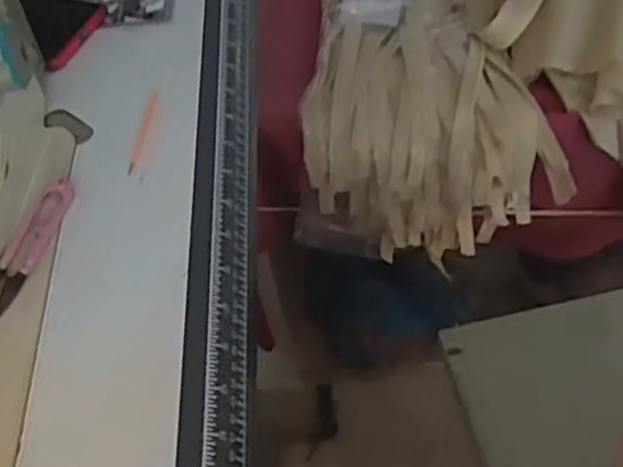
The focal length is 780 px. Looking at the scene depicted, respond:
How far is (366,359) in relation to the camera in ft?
3.715

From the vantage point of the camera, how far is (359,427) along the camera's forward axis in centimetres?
117.4

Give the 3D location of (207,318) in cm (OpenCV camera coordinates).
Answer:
(-5.8, 4.8, 43.8)

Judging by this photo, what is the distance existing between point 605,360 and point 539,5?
1.107 feet

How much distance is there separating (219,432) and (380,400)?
0.795 metres

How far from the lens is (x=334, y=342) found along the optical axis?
3.656 ft

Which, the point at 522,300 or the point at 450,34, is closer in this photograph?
the point at 450,34

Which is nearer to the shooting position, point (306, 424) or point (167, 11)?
point (167, 11)

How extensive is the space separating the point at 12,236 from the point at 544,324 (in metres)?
0.473

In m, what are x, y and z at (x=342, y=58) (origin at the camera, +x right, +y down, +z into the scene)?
(0.032, -0.178, 0.796)

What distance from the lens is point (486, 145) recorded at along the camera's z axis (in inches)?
28.91

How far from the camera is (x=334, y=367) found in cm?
113.1

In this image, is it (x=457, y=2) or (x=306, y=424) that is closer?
(x=457, y=2)

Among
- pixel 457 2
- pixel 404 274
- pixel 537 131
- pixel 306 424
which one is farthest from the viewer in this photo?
pixel 306 424

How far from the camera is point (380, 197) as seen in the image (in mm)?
783

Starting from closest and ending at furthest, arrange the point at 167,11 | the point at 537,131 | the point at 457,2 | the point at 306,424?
the point at 167,11 → the point at 537,131 → the point at 457,2 → the point at 306,424

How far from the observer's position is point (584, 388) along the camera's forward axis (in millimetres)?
735

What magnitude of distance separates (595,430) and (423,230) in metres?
0.254

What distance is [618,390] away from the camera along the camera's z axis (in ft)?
2.416

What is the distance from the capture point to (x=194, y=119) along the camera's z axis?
534 millimetres

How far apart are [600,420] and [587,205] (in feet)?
0.754

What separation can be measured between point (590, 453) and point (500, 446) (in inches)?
3.46

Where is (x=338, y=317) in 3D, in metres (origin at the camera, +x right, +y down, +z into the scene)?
(0.037, 0.117, 1.093)
